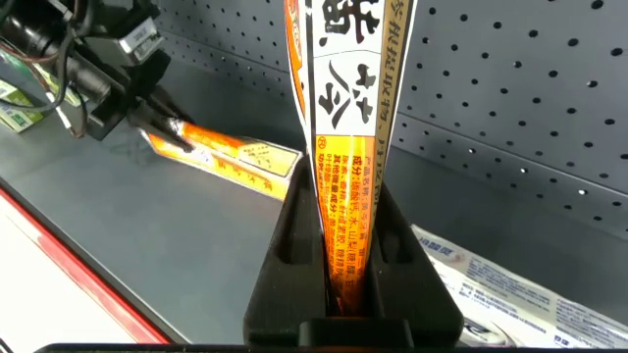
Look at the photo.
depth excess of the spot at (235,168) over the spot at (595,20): 14 cm
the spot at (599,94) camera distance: 24 cm
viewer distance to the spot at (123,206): 37 cm
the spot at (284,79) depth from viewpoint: 43 cm
